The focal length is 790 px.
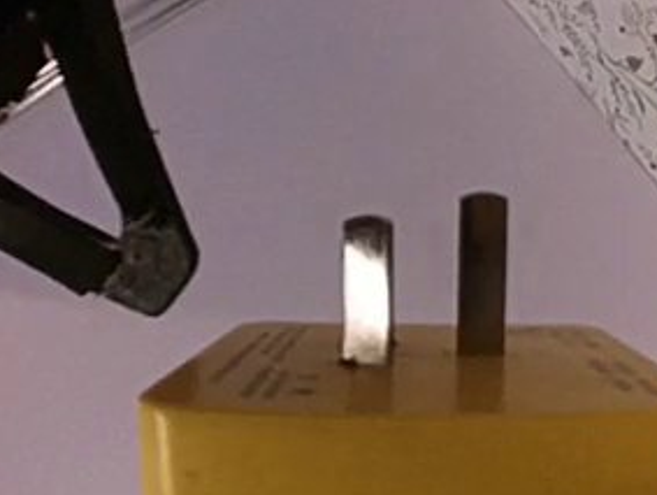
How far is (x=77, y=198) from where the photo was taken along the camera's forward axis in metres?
0.844

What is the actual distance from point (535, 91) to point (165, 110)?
1.309 ft

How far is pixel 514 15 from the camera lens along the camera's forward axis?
2.599 ft

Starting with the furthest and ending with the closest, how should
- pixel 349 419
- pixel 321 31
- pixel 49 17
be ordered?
pixel 321 31
pixel 49 17
pixel 349 419

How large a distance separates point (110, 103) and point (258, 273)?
0.628 m

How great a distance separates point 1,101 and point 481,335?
0.362 feet

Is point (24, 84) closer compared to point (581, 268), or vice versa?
point (24, 84)

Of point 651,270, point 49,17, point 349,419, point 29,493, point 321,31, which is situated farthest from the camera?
point 321,31

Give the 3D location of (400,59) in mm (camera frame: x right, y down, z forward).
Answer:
(74, -196, 807)

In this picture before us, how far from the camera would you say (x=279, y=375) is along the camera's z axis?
0.293 ft

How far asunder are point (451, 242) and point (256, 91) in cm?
27.5

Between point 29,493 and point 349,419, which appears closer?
point 349,419

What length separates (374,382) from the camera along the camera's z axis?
8.5cm

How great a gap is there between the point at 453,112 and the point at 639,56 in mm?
228

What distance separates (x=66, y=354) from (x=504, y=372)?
753 mm

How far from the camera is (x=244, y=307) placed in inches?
29.64

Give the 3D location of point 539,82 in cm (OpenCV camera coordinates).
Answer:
(21.0, -16.5, 75.9)

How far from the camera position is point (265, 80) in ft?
2.755

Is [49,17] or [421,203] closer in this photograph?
[49,17]

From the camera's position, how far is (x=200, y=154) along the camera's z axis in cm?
82.6

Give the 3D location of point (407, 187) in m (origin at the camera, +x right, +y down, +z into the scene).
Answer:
(0.076, -0.058, 0.755)

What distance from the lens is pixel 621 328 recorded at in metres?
0.656

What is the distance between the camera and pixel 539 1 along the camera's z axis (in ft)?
2.311
